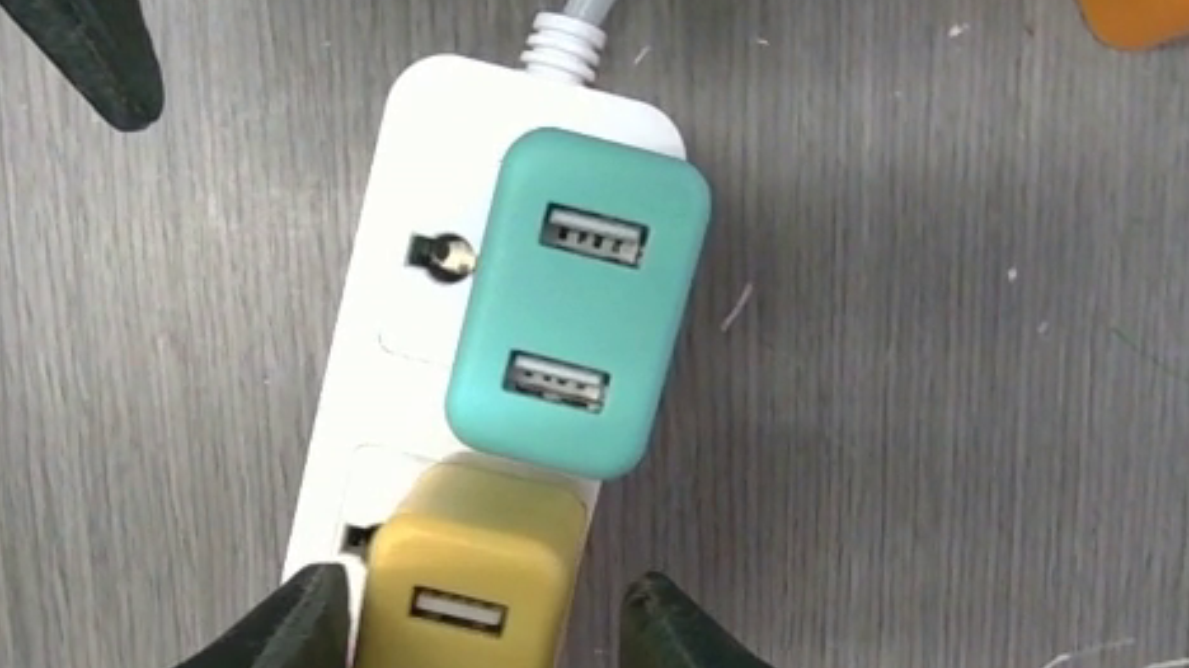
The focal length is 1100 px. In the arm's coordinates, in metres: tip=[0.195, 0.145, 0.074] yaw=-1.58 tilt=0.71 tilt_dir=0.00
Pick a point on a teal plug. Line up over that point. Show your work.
Teal plug: at (598, 204)
Where the gripper would land: (477, 593)
Offset right in the picture ~ 0.015 m
Offset up in the picture ~ 0.050 m
Picture right, in the arm's axes = (cos(yaw), sin(yaw)) = (cos(-1.58), sin(-1.58)) = (-0.009, -1.000)
Picture up, in the arm's axes = (-sin(yaw), cos(yaw)) = (1.000, -0.009)
Move = offset right * picture right + offset up * picture up = 0.015 * (-0.009, -1.000) + 0.050 * (1.000, -0.009) = (0.050, -0.015) m
Target = tip + move = (0.195, 0.145) + (0.050, -0.015) = (0.245, 0.130) m
Distance to move = sqrt(0.050**2 + (-0.015)**2) = 0.052 m
Lined up before the move (within 0.02 m)? 0.052 >= 0.02, so no
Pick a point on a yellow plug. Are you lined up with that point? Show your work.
Yellow plug: at (471, 560)
Where the gripper would land: (477, 593)
Offset right in the picture ~ 0.000 m
Offset up in the picture ~ 0.009 m
Picture right, in the arm's axes = (cos(yaw), sin(yaw)) = (cos(-1.58), sin(-1.58)) = (-0.009, -1.000)
Picture up, in the arm's axes = (-sin(yaw), cos(yaw)) = (1.000, -0.009)
Move = offset right * picture right + offset up * picture up = 0.000 * (-0.009, -1.000) + 0.009 * (1.000, -0.009) = (0.009, 0.000) m
Target = tip + move = (0.195, 0.145) + (0.009, 0.000) = (0.204, 0.145) m
Distance to move = sqrt(0.009**2 + 0.000**2) = 0.009 m
Lined up (within 0.02 m)? 0.009 < 0.02, so yes
